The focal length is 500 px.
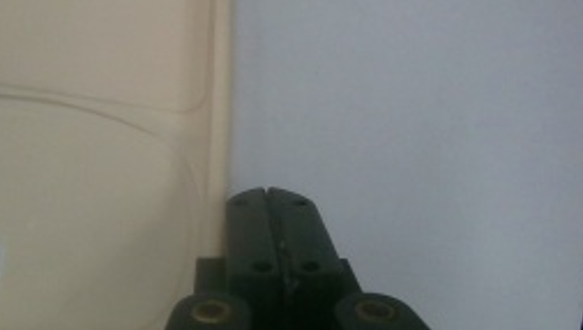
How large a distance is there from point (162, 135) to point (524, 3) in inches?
5.65

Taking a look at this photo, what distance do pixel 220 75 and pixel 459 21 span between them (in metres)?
0.09

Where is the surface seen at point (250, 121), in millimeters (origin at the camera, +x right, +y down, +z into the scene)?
(-11, -11, 128)

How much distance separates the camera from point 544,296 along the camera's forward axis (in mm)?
144

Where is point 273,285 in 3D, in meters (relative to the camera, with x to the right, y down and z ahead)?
(-0.003, 0.018, 0.073)

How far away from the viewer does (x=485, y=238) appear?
0.468 feet

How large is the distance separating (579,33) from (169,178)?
6.56 inches

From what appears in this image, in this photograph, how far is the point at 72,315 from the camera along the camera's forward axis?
0.08 meters

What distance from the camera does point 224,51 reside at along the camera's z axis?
0.427 ft

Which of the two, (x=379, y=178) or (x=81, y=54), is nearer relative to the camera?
(x=81, y=54)

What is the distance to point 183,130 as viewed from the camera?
118 millimetres

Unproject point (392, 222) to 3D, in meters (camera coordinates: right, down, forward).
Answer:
(0.025, 0.015, 0.133)

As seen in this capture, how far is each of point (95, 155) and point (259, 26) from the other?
0.06 m

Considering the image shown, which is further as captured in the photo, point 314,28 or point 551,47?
point 551,47

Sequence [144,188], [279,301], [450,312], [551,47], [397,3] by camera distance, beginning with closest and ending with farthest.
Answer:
[279,301] → [144,188] → [450,312] → [397,3] → [551,47]

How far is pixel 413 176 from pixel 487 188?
2.4 centimetres

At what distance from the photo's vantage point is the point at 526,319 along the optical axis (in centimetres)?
13.8

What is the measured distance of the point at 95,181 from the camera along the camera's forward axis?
3.63 inches

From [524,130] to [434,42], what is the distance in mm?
38

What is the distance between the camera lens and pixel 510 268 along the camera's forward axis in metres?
0.14

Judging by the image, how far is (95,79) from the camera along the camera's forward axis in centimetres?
11.4

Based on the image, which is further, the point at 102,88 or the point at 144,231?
the point at 102,88

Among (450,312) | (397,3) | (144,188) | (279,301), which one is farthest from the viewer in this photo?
(397,3)
